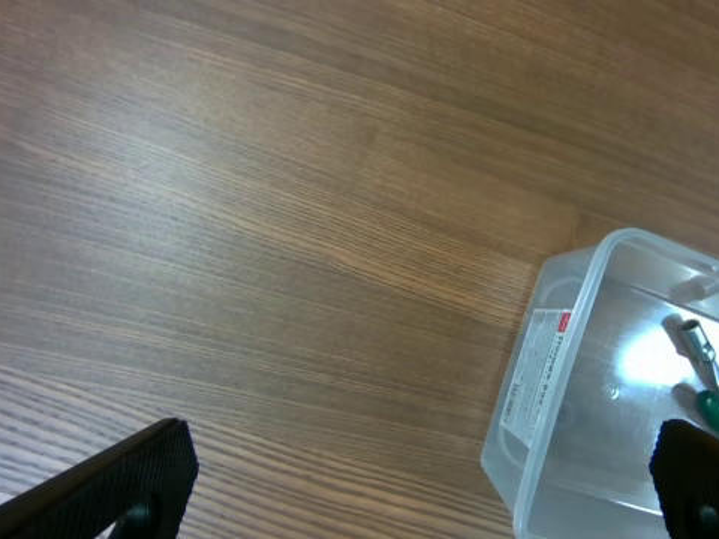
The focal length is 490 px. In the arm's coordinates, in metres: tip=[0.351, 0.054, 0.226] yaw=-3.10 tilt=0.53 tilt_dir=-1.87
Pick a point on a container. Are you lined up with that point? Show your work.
Container: at (601, 379)
Going straight down, the gripper lands at: (358, 334)
Gap right in the picture ≈ 0.183 m
Gap up in the picture ≈ -0.036 m
Picture right, in the arm's axes = (cos(yaw), sin(yaw)) = (cos(-3.10), sin(-3.10)) = (-0.999, -0.042)
Picture up, in the arm's axes = (-sin(yaw), cos(yaw)) = (0.042, -0.999)
Move = gap right × picture right + gap up × picture up = 0.183 × (-0.999, -0.042) + (-0.036) × (0.042, -0.999) = (-0.184, 0.028) m
Target = tip + move = (0.351, 0.054) + (-0.184, 0.028) = (0.167, 0.082) m
Distance to move = √((-0.184)² + 0.028²) = 0.186 m
Lined up (within 0.02 m)? 0.186 ≥ 0.02, so no
